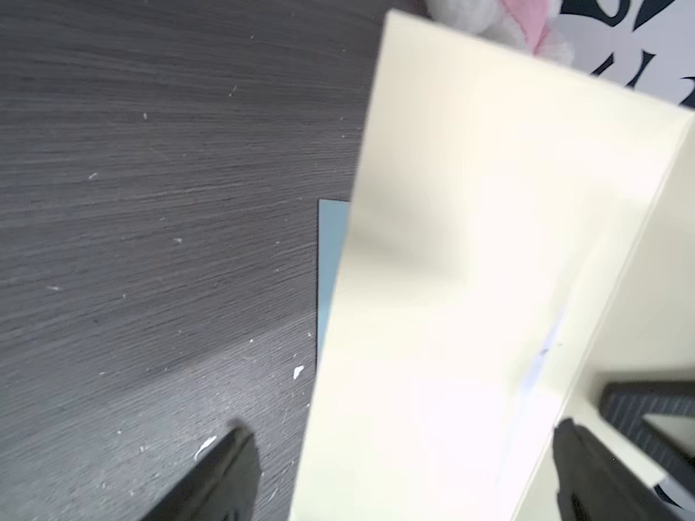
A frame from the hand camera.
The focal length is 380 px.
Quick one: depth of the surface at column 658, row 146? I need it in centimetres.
Close to 10.9 centimetres.
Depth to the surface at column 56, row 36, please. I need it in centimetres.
It's roughly 20.9 centimetres from the lens.
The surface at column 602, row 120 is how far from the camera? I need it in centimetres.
I'd say 10.5 centimetres.
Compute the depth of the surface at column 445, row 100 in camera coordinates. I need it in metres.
Roughly 0.102 metres from the viewpoint.
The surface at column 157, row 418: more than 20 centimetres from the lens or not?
Yes.
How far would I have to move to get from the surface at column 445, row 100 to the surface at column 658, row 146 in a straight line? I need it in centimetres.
Around 7.3 centimetres, point to point.
